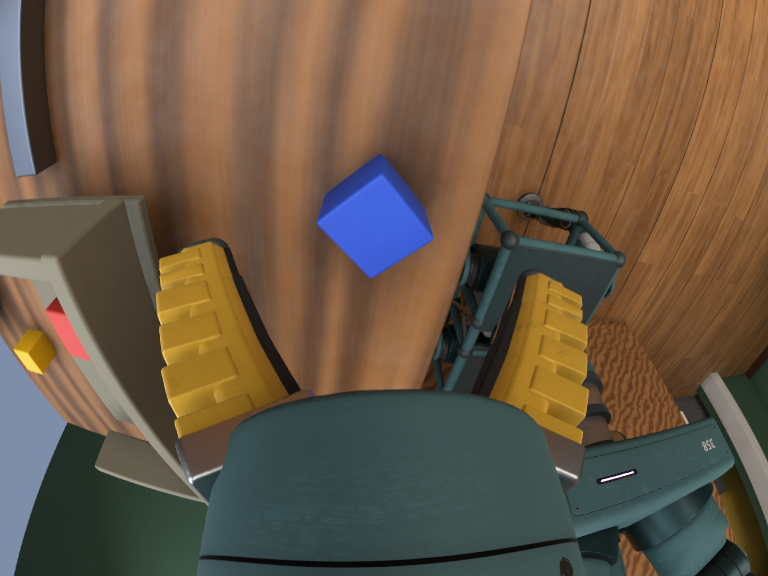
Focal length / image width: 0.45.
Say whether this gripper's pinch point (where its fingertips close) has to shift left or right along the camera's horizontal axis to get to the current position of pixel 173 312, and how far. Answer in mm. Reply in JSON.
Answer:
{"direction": "left", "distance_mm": 49}

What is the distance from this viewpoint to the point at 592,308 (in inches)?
25.55

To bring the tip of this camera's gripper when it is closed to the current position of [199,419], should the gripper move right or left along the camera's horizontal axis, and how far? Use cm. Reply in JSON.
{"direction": "left", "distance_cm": 3.1}

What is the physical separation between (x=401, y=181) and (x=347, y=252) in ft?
0.162

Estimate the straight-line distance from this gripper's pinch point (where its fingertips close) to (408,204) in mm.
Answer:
63

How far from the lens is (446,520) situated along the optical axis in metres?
0.031

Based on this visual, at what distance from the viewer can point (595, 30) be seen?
2.189ft

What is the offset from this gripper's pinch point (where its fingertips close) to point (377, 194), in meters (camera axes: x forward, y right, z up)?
(0.039, 0.000, 0.046)

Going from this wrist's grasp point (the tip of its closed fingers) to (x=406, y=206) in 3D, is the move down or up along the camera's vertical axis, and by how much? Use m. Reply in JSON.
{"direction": "up", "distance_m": 0.041}

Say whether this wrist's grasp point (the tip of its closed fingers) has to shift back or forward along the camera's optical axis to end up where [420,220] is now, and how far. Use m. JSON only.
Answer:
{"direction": "forward", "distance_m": 0.049}

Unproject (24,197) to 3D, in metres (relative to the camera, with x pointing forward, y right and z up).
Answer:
(0.168, -0.304, 0.076)

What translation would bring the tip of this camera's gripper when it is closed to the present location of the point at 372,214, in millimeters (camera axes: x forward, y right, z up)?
(45, -3, 38)

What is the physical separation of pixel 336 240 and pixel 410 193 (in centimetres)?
5.0

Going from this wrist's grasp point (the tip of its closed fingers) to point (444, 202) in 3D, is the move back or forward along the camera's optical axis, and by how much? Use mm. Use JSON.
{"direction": "forward", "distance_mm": 82}

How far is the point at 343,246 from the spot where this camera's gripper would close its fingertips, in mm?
63

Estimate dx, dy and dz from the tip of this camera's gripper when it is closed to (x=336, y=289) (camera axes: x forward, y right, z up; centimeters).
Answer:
(12.1, -3.0, 0.1)

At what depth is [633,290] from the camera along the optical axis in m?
1.281

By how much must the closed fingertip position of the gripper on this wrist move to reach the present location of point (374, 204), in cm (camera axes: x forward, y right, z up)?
(4.2, -0.2, 4.2)

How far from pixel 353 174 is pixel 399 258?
0.053m

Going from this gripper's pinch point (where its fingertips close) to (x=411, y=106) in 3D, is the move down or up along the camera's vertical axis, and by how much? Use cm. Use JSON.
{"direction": "up", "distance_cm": 9.9}
